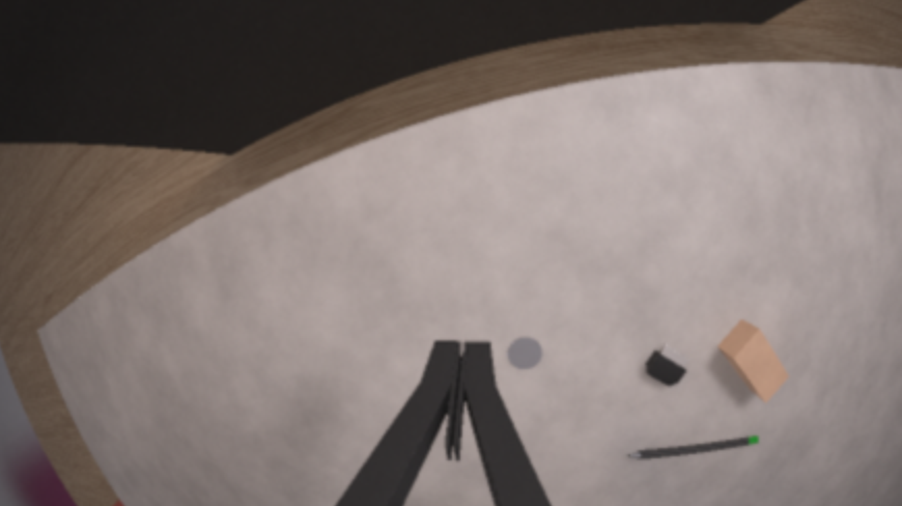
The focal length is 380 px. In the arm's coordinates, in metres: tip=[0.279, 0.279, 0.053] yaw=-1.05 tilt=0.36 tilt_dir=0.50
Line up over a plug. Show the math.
Plug: at (666, 366)
Where the gripper would land: (478, 272)
Gap right in the image ≈ 0.143 m
Gap up in the image ≈ -0.067 m
Image right, in the arm's axes = (cos(yaw), sin(yaw)) = (cos(-1.05), sin(-1.05)) = (0.498, -0.867)
Image up, in the arm's axes = (-sin(yaw), cos(yaw)) = (0.867, 0.498)
Move = gap right * image right + gap up * image up = 0.143 * (0.498, -0.867) + (-0.067) * (0.867, 0.498) = (0.013, -0.157) m
Goal = tip + move = (0.279, 0.279) + (0.013, -0.157) = (0.292, 0.122) m
Length of the move = sqrt(0.013^2 + (-0.157)^2) = 0.158 m
Lined up already (within 0.02 m)? 0.158 >= 0.02, so no
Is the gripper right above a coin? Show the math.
Coin: at (525, 353)
Where the gripper would land: (478, 272)
Gap right in the image ≈ 0.034 m
Gap up in the image ≈ -0.057 m
Image right, in the arm's axes = (cos(yaw), sin(yaw)) = (cos(-1.05), sin(-1.05)) = (0.498, -0.867)
Image up, in the arm's axes = (-sin(yaw), cos(yaw)) = (0.867, 0.498)
Move = gap right * image right + gap up * image up = 0.034 * (0.498, -0.867) + (-0.057) * (0.867, 0.498) = (-0.032, -0.058) m
Goal = tip + move = (0.279, 0.279) + (-0.032, -0.058) = (0.247, 0.221) m
Length of the move = sqrt((-0.032)^2 + (-0.058)^2) = 0.066 m
Lined up (within 0.02 m)? 0.066 >= 0.02, so no
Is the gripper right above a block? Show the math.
Block: at (753, 359)
Where the gripper would land: (478, 272)
Gap right in the image ≈ 0.215 m
Gap up in the image ≈ -0.059 m
Image right, in the arm's axes = (cos(yaw), sin(yaw)) = (cos(-1.05), sin(-1.05)) = (0.498, -0.867)
Image up, in the arm's axes = (-sin(yaw), cos(yaw)) = (0.867, 0.498)
Move = gap right * image right + gap up * image up = 0.215 * (0.498, -0.867) + (-0.059) * (0.867, 0.498) = (0.056, -0.216) m
Goal = tip + move = (0.279, 0.279) + (0.056, -0.216) = (0.335, 0.063) m
Length of the move = sqrt(0.056^2 + (-0.216)^2) = 0.223 m
Lined up (within 0.02 m)? 0.223 >= 0.02, so no
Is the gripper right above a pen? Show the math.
Pen: at (693, 448)
Where the gripper would land: (478, 272)
Gap right in the image ≈ 0.192 m
Gap up in the image ≈ -0.154 m
Image right, in the arm's axes = (cos(yaw), sin(yaw)) = (cos(-1.05), sin(-1.05)) = (0.498, -0.867)
Image up, in the arm's axes = (-sin(yaw), cos(yaw)) = (0.867, 0.498)
Move = gap right * image right + gap up * image up = 0.192 * (0.498, -0.867) + (-0.154) * (0.867, 0.498) = (-0.038, -0.243) m
Goal = tip + move = (0.279, 0.279) + (-0.038, -0.243) = (0.241, 0.036) m
Length of the move = sqrt((-0.038)^2 + (-0.243)^2) = 0.246 m
Lined up (within 0.02 m)? 0.246 >= 0.02, so no
